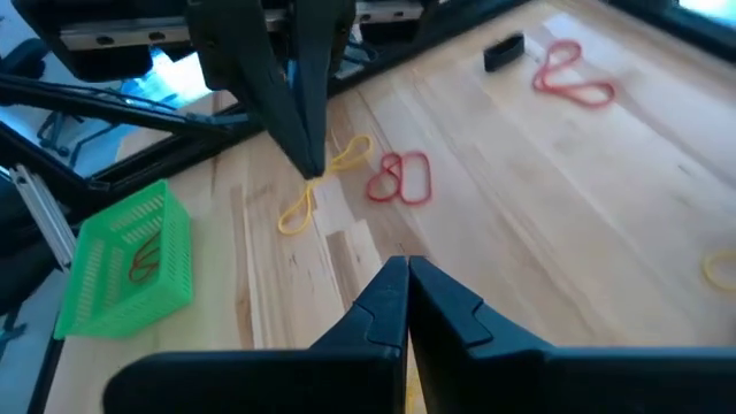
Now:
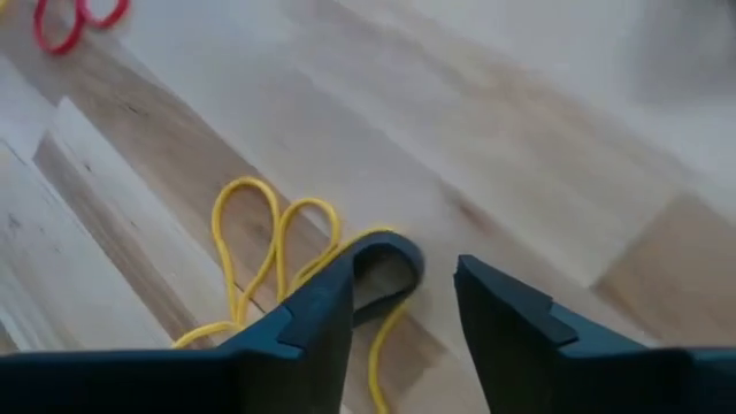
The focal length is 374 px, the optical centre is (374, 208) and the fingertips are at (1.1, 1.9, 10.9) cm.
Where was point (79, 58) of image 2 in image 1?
[384, 209]
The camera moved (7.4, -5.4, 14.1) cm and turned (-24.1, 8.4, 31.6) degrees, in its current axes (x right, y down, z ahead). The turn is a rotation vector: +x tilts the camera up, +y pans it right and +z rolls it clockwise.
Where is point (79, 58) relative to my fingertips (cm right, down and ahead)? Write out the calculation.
Same point in image 1: (384, 209)
Lens distortion: small
Without the rotation = (384, 209) rotated by (24.1, -8.4, -31.6) degrees = (282, 60)
Shift in x = 282 - 79 = 203 px
Pixels from centre = 282 - 374 = -92 px
Depth = (focal length · move right - pixels from centre · move ahead) / shift = (374 · 7.4 - (-92) · 14.1) / 203 = (2767.6 - (-1297.2)) / 203 = 4064.8 / 203 = 20.0 cm
Right of the camera ≈ -16.0 cm
Down from the camera ≈ -8.1 cm
From the fingertips = (right, down, depth) - fingertips = (-16.0, -8.1, 20.0) - (1.1, 1.9, 10.9) = (-17.1, -10.0, 9.1) cm
If I closed now, would that point be between the fingertips? no
